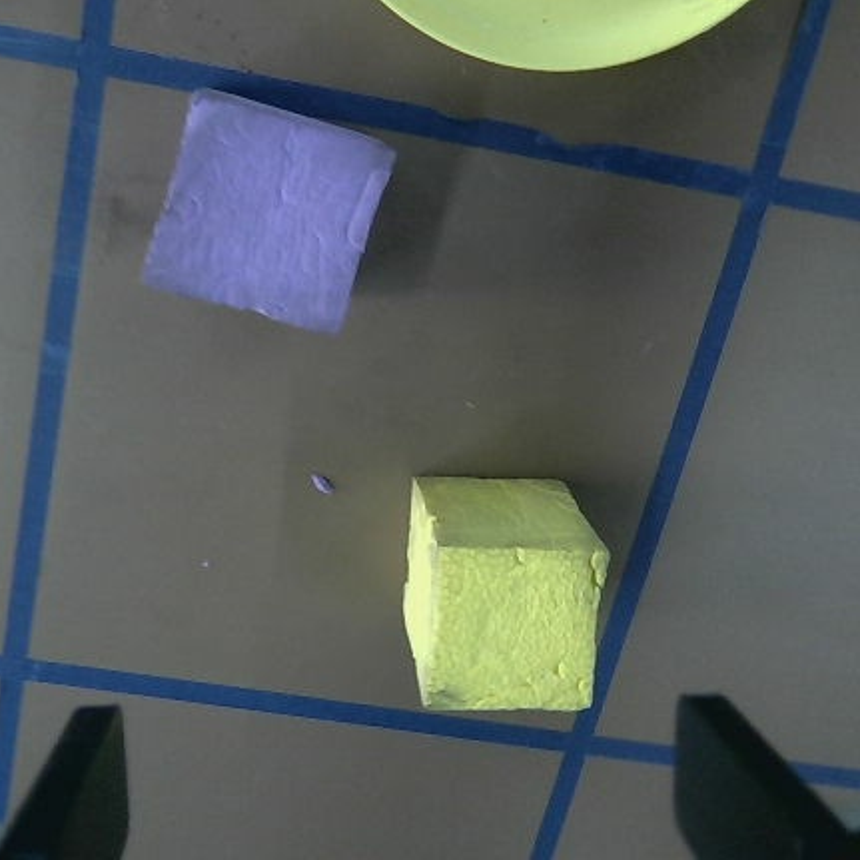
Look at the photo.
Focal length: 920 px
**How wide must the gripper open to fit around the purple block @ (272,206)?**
~5.9cm.

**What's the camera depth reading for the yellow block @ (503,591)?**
~30.3cm.

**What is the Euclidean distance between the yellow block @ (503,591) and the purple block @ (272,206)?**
~14.5cm.

